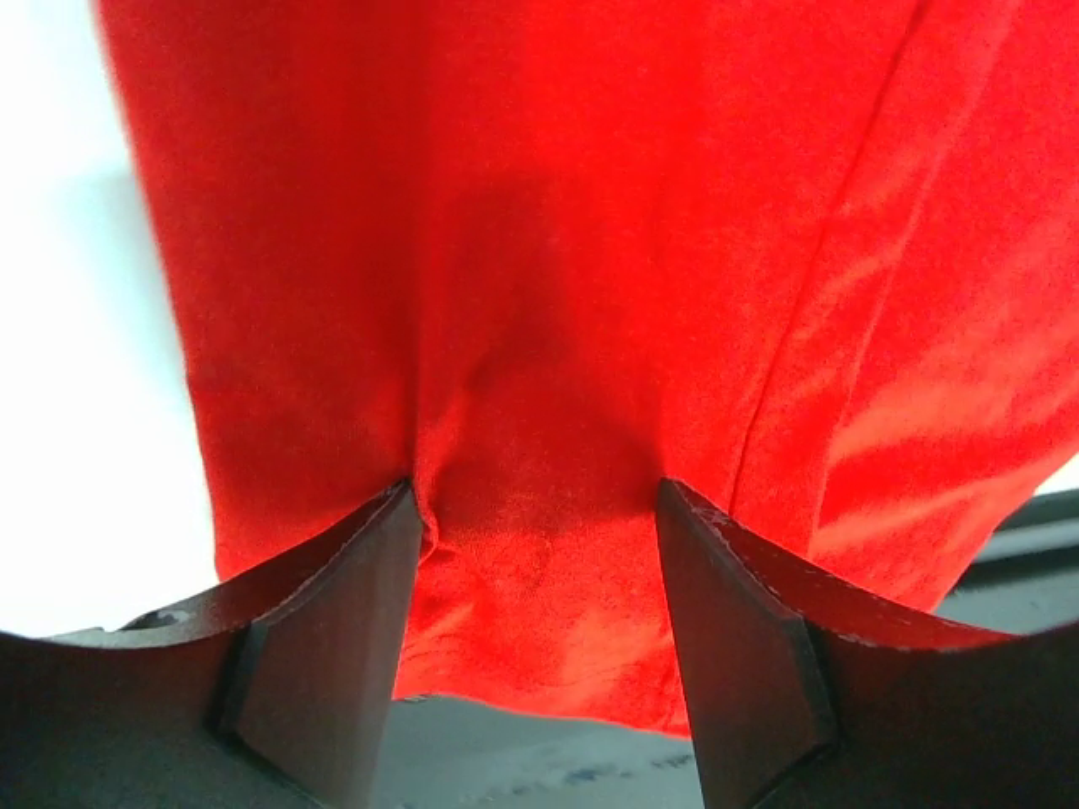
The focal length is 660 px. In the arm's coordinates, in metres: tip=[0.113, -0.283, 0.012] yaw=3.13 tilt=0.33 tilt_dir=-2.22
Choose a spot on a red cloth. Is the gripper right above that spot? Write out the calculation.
Red cloth: pixel (533, 260)
Where the gripper would land: (536, 491)
Offset right in the picture ≈ 0.000 m
Offset up in the picture ≈ 0.054 m
Picture right, in the arm's axes = (cos(yaw), sin(yaw)) = (cos(3.13), sin(3.13)) = (-1.000, 0.012)
Picture up, in the arm's axes = (-sin(yaw), cos(yaw)) = (-0.012, -1.000)
Move = offset right × picture right + offset up × picture up = 0.000 × (-1.000, 0.012) + 0.054 × (-0.012, -1.000) = (-0.001, -0.054) m
Target = tip + move = (0.113, -0.283) + (-0.001, -0.054) = (0.112, -0.337) m
Length of the move = √((-0.001)² + (-0.054)²) = 0.054 m
Lined up (within 0.02 m)? 0.054 ≥ 0.02, so no
